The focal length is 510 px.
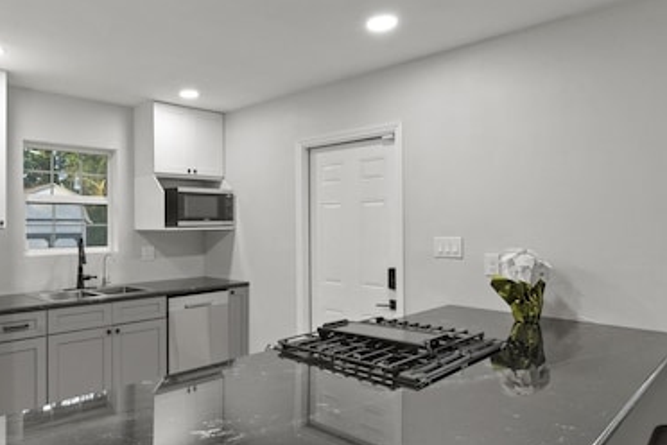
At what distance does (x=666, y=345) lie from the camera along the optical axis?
233 cm

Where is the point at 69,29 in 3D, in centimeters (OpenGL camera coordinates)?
(-138, 101, -244)

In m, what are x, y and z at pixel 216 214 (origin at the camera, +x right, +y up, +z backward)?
(-1.01, 0.07, -4.21)

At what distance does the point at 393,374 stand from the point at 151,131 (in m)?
3.03

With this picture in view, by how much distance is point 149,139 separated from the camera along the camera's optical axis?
3.92 m

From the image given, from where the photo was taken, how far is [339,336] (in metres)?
2.19

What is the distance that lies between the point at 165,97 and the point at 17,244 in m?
1.59

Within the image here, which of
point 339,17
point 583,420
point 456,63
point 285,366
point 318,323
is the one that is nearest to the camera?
point 583,420

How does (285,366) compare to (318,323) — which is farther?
(318,323)

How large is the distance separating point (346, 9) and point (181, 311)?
247 centimetres

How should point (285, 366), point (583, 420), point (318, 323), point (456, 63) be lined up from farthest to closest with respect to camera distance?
point (318, 323) → point (456, 63) → point (285, 366) → point (583, 420)

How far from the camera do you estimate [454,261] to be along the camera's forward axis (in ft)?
10.4

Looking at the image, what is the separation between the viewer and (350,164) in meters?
3.71

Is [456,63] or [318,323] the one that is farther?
[318,323]

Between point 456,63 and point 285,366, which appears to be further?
point 456,63

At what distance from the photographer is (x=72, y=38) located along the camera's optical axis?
2562 mm

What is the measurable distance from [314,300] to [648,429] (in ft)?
6.81

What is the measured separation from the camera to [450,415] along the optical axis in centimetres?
138

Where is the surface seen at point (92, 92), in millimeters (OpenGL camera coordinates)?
(-1845, 997, -3612)

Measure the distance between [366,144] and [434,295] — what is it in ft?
3.66

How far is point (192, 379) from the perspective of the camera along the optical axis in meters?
1.57

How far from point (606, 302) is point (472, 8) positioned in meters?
1.54

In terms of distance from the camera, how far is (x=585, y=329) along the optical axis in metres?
2.60
